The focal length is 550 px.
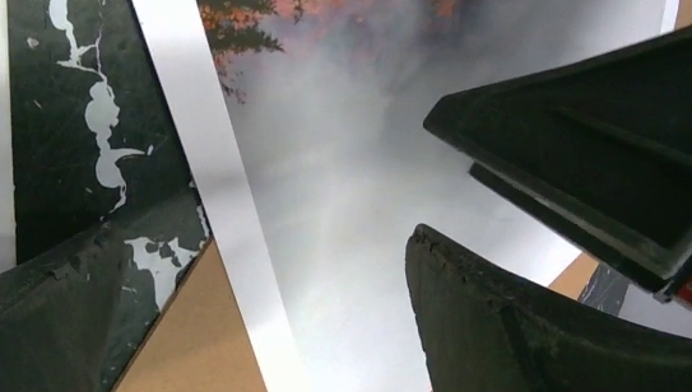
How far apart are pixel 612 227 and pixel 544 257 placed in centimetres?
19.9

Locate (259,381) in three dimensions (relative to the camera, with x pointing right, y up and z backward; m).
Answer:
(-0.033, -0.069, -0.207)

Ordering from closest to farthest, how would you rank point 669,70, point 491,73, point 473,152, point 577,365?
1. point 577,365
2. point 669,70
3. point 473,152
4. point 491,73

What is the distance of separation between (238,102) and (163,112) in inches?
0.90

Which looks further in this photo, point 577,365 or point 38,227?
point 38,227

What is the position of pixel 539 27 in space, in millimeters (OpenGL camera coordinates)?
(81, 71, -241)

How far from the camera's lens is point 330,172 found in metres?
0.190

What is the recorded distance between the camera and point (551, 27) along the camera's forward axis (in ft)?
0.809

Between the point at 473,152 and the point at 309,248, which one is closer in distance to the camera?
the point at 473,152

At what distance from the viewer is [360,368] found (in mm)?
250

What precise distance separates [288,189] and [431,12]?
0.079 metres

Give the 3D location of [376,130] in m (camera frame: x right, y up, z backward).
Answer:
(0.010, 0.023, -0.198)

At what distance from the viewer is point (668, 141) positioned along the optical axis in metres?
0.146

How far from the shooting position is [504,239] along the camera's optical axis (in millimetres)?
294

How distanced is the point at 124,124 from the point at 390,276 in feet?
0.453

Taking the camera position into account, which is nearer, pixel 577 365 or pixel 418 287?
pixel 577 365

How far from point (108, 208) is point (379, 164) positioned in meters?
0.100

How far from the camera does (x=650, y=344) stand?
78 mm

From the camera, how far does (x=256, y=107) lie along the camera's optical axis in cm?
15.9

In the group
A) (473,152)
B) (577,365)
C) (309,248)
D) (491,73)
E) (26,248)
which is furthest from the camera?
(491,73)

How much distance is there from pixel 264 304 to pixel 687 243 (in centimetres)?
12.3

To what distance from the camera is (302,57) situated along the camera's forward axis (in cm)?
16.3

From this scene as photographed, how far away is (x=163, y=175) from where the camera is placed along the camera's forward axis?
0.147 metres
